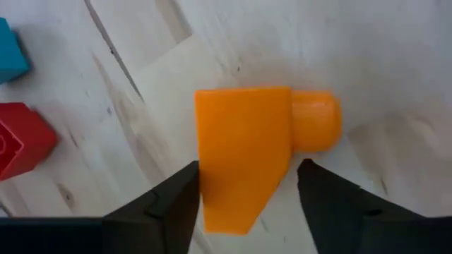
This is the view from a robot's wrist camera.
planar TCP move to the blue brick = Left 130 mm, up 45 mm
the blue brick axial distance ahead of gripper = 35 mm
